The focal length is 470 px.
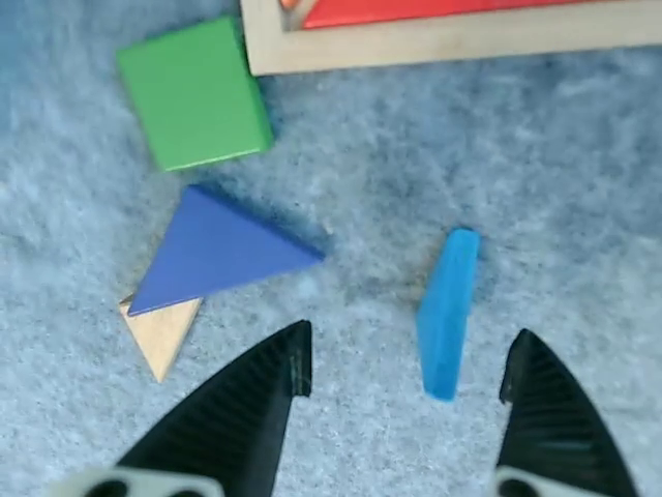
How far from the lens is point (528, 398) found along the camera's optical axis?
0.10 metres

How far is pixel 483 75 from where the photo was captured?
0.12m

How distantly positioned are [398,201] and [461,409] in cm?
7.6

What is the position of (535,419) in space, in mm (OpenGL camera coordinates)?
(37, -33, -90)

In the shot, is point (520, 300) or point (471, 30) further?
point (520, 300)

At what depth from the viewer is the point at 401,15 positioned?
0.361 ft

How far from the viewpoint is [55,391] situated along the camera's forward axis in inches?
7.75

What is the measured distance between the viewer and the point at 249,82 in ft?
0.41

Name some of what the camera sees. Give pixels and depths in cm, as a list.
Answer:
- bare wood triangle [160, 331]: 16.4 cm
- green square [193, 92]: 12.7 cm
- dark blue triangle [218, 250]: 14.3 cm

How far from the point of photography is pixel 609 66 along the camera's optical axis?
0.11 metres

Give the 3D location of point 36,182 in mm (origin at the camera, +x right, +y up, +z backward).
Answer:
(-103, 22, -157)

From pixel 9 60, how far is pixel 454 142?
135 mm

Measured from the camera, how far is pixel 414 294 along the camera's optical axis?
0.15 metres

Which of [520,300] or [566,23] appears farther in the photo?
[520,300]

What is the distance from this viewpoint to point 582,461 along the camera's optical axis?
0.08m

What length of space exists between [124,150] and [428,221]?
0.10 meters

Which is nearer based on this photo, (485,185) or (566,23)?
(566,23)

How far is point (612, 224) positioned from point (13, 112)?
0.18 metres
